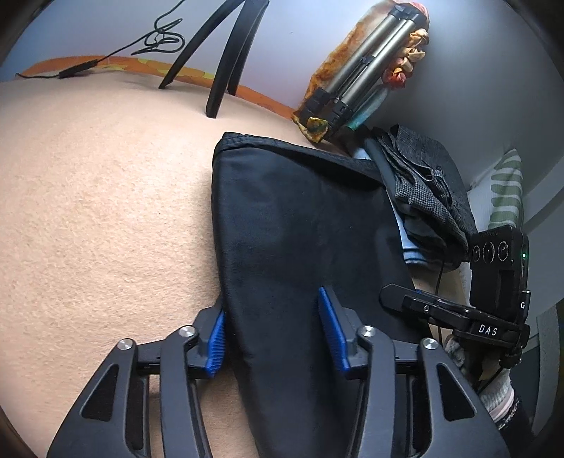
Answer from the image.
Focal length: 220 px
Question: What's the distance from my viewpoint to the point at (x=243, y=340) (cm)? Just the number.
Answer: 8.8

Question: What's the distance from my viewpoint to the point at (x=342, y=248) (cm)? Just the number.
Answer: 14.6

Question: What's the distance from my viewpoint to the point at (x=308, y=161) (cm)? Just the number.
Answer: 15.6

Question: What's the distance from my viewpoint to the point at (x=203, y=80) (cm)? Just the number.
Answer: 24.8

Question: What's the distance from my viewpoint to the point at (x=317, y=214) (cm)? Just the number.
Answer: 14.5

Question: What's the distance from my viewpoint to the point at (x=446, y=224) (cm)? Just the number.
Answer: 21.5

